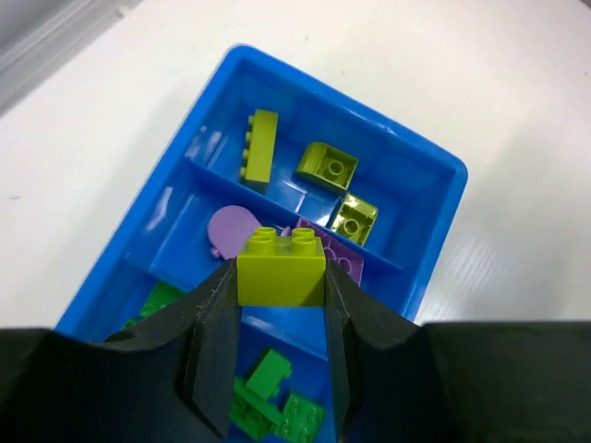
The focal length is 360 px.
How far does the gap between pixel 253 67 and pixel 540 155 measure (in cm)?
31.5

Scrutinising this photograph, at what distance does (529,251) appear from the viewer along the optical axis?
35.6 cm

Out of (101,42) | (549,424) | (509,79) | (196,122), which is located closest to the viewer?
(549,424)

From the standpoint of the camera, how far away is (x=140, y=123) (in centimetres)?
31.8

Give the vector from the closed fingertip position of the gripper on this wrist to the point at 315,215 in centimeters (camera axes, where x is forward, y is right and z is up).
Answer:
(17.5, 2.1, 2.4)

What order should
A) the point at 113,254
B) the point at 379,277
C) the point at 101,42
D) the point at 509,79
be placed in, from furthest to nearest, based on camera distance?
the point at 509,79
the point at 101,42
the point at 379,277
the point at 113,254

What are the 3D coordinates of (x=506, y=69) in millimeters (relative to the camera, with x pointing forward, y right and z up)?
(395, 229, 168)

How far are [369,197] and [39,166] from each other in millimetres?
285

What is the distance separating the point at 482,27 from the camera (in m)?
0.401

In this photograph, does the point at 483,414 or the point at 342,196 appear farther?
the point at 342,196

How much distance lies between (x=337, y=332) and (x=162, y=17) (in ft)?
1.192

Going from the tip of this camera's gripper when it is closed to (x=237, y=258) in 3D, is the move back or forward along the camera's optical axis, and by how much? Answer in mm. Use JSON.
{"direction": "back", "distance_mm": 21}

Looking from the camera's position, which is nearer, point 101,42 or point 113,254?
point 113,254

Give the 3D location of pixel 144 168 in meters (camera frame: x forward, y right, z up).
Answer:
(0.311, -0.133, 0.046)

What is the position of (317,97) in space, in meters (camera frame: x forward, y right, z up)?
(0.266, 0.013, 0.092)

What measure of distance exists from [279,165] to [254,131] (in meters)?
0.042

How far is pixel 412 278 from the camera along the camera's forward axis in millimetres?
251

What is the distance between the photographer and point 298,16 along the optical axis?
366 mm

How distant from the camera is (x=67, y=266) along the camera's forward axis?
0.287 metres

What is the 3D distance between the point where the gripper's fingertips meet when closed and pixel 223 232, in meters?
0.138

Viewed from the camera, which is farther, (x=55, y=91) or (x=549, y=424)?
(x=55, y=91)

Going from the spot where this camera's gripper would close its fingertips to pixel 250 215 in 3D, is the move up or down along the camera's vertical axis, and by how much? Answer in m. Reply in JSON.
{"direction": "up", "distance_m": 0.024}

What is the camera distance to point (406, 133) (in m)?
0.267

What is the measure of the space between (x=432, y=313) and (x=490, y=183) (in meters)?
0.147

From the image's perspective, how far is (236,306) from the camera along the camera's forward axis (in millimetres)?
126

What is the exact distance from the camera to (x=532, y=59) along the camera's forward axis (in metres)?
0.404

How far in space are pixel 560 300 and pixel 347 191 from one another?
0.238m
